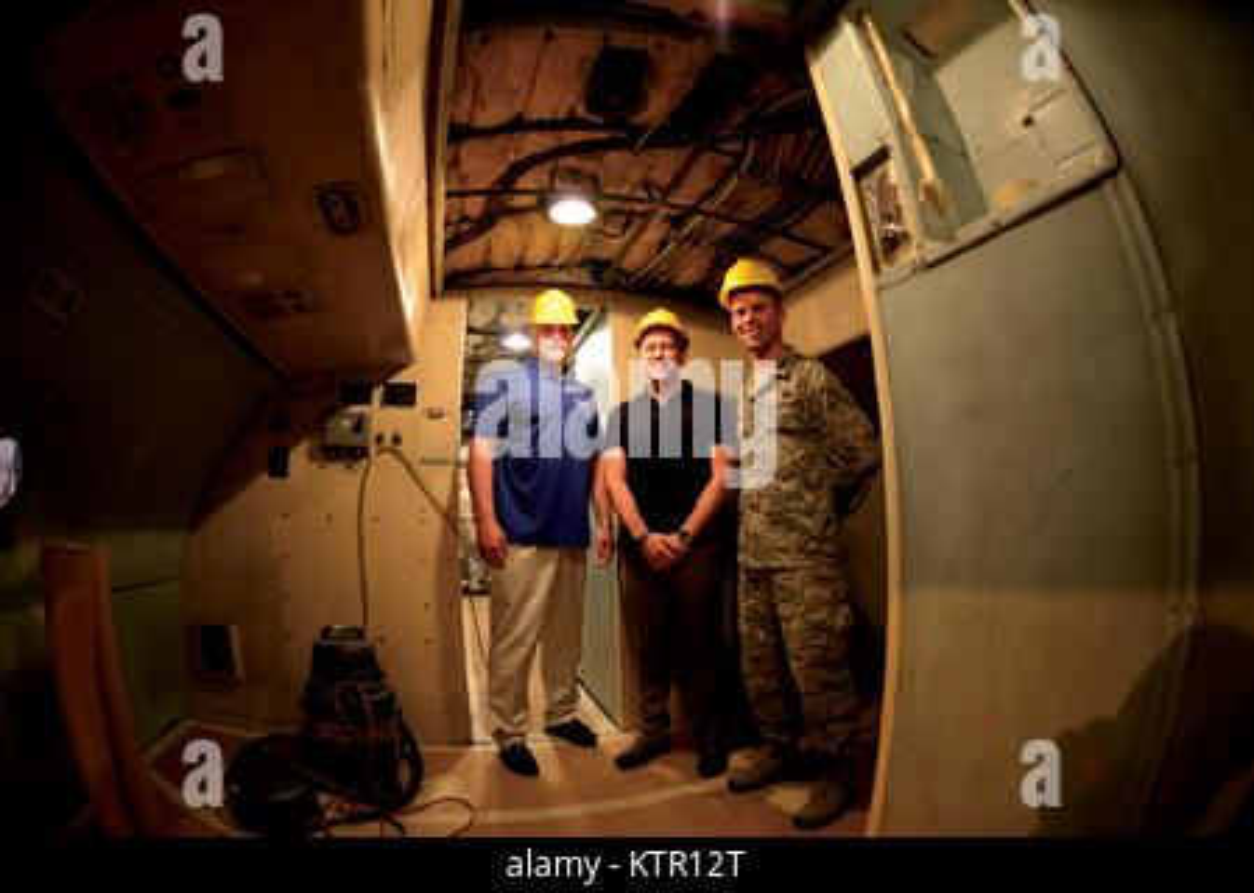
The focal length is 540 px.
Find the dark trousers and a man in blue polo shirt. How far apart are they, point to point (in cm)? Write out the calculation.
Dark trousers: pixel (680, 637), depth: about 220.1 cm
Man in blue polo shirt: pixel (537, 528), depth: about 218.3 cm
Offset in the image plane: about 73.3 cm
Depth offset = 220.1 - 218.3 = 1.8 cm
Total distance = sqrt(offset in the image plane^2 + depth offset^2) = sqrt(73.3^2 + 1.8^2) = 73.3 cm
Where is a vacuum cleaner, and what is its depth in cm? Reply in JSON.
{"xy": [330, 746], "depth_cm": 179.9}
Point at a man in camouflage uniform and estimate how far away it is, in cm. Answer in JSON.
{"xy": [797, 545], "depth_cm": 174.8}
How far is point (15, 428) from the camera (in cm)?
148.9
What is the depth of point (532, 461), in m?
2.269
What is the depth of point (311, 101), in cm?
124.2
